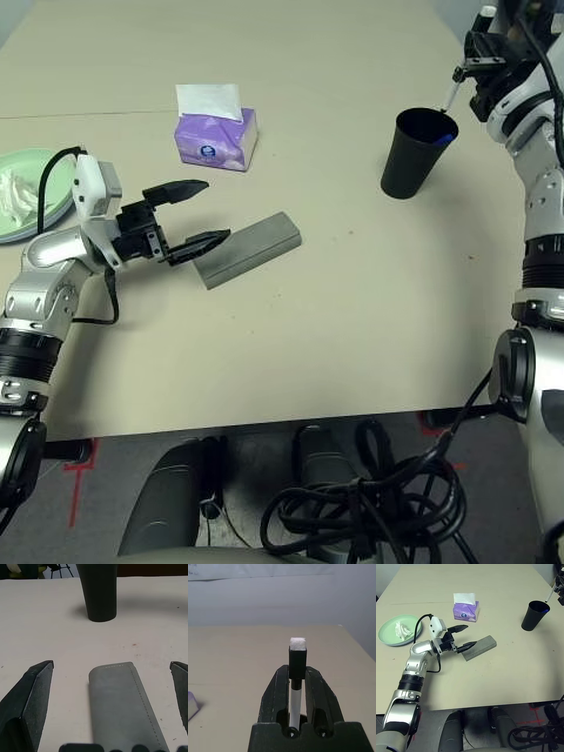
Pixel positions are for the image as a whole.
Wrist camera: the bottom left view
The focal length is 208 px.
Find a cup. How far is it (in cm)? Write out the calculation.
Pixel: (98, 587)
Edges: (82, 588), (116, 588)
Size in the image = 116 - 82 = 34 px
True size ≈ 6.4 cm
Distance from the camera = focal length × true size / size in the image = 208 × 6.4 / 34 = 39.2 cm
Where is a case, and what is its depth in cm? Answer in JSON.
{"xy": [126, 702], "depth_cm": 19.7}
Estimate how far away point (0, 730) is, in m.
0.07
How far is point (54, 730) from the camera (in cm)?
21.1
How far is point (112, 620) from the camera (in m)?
0.42
